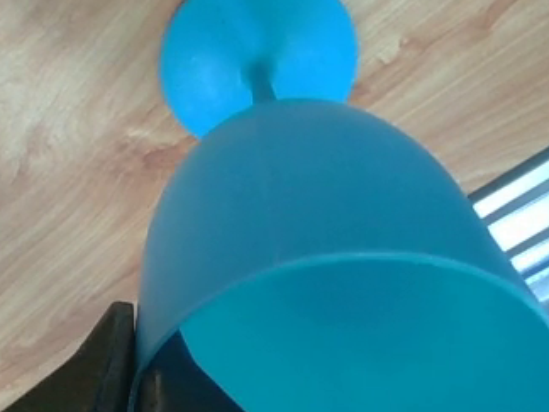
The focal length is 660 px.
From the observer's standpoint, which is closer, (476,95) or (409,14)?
(409,14)

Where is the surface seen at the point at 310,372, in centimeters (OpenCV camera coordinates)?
(0.9, 4.0, 16.1)

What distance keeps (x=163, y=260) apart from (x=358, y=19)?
169 millimetres

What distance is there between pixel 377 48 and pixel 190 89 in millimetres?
76

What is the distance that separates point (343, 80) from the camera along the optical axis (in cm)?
25.1

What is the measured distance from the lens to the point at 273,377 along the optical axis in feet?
0.52

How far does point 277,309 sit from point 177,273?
60 millimetres

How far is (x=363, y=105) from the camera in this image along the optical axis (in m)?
0.28

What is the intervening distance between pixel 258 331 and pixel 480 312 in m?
0.05

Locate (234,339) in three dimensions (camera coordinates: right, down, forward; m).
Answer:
(-0.010, 0.033, 0.161)

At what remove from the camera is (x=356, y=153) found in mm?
126

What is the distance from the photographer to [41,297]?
1.033ft

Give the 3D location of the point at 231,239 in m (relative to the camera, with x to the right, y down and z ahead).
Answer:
(-0.007, 0.006, 0.109)

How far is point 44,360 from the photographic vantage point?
0.34 meters

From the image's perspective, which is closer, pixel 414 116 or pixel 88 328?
pixel 414 116

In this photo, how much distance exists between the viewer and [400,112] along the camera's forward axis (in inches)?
11.43

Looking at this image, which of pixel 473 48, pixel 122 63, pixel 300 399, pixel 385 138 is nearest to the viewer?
pixel 385 138

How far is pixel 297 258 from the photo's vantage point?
99mm

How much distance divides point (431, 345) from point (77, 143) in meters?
0.17

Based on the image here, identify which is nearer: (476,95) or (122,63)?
(122,63)

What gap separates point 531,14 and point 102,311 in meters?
0.23

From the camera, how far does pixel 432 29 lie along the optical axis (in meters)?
0.27

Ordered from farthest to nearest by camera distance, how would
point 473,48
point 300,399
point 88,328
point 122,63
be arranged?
point 88,328 > point 473,48 > point 122,63 > point 300,399
